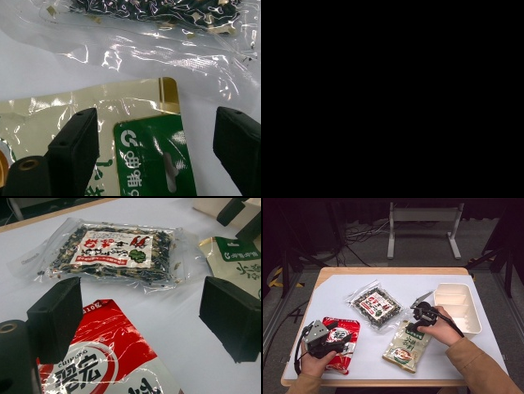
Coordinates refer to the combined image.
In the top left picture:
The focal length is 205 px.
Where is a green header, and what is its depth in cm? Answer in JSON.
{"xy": [151, 173], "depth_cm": 12.8}
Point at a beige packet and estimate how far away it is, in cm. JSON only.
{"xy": [34, 130], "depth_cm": 14.9}
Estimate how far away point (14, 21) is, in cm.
18.0
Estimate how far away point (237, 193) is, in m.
0.132
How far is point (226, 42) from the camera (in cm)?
14.3
